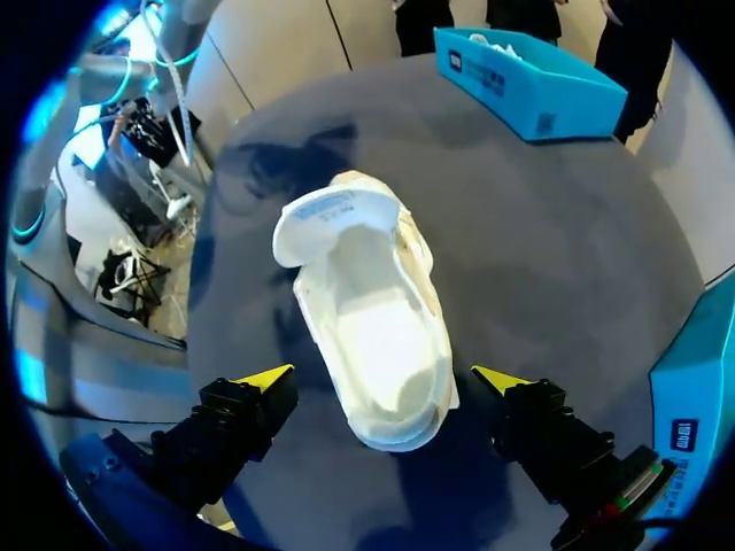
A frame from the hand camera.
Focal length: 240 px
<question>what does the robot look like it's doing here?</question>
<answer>It seems to be handling a white shoe-like item on the table.</answer>
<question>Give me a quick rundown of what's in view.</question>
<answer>A white shoe-like item with its flap folded open sits on a dark grey table between two black grippers with yellow tips. Blue bins are at the top and right edges, and a pale robot arm is on the left. A few people in dark clothes are standing past the far edge of the table.</answer>
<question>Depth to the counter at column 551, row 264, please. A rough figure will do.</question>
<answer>23 cm</answer>
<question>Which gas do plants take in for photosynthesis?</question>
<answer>Plants take in carbon dioxide.</answer>
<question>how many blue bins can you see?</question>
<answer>Two blue bins are visible.</answer>
